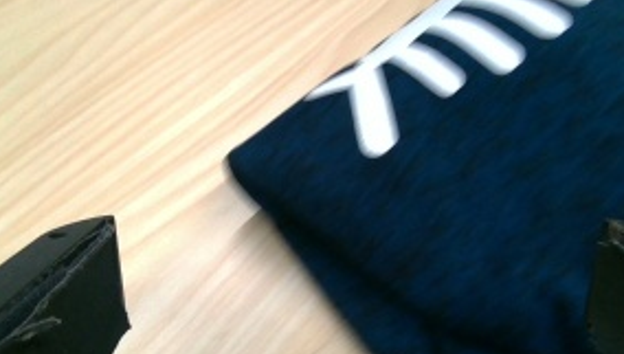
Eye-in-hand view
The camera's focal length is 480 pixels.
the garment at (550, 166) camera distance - 0.145 meters
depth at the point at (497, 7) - 0.177 meters
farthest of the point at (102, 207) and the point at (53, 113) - the point at (53, 113)
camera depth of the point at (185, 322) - 0.150 meters
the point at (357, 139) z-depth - 0.148 meters
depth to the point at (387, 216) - 0.138 meters
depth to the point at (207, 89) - 0.209 meters
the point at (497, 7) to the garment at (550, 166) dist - 0.066 meters
